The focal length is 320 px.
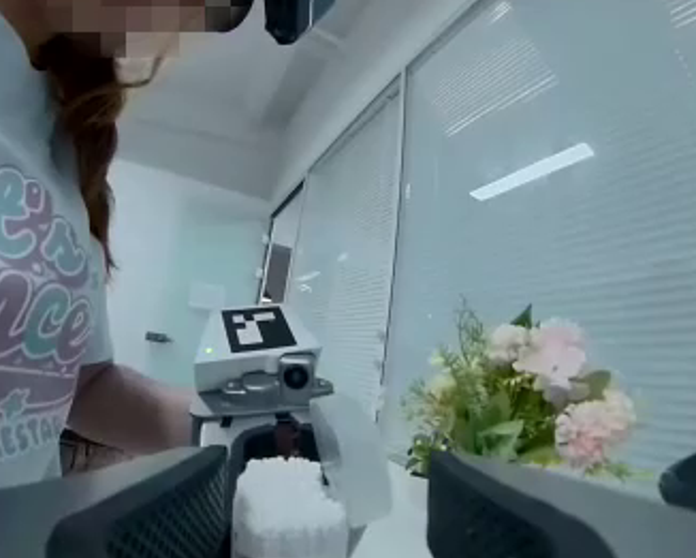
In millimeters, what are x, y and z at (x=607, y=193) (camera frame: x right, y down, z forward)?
(508, -172, 539)

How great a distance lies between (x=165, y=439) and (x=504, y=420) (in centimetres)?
33.1

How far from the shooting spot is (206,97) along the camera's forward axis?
9.133ft

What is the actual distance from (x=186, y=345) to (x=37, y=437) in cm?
269.2

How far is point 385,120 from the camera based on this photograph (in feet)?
4.728

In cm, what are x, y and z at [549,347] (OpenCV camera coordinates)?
(17.1, 5.5, 24.8)

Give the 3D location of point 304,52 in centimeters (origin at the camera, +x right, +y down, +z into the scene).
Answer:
(-33.3, -188.0, 237.0)

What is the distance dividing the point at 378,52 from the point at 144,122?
233.2 centimetres

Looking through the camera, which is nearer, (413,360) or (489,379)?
(489,379)

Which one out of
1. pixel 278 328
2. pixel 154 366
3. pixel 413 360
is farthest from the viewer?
pixel 154 366

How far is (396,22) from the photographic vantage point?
5.049 ft

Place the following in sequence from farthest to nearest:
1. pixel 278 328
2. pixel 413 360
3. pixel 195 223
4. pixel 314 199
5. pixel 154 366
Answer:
pixel 195 223
pixel 154 366
pixel 314 199
pixel 413 360
pixel 278 328

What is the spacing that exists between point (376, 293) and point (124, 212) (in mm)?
2509

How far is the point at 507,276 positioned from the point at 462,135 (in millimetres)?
501

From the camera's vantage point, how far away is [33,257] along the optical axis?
150 millimetres

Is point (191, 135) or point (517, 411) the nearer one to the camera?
point (517, 411)

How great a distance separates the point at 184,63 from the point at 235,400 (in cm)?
323.9

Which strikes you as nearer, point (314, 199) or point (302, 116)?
point (314, 199)

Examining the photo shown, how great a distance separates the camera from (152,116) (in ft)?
8.666

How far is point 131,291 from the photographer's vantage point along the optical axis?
2.375 metres

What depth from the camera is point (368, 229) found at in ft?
4.399

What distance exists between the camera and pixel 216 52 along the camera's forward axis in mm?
2298

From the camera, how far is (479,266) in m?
0.794
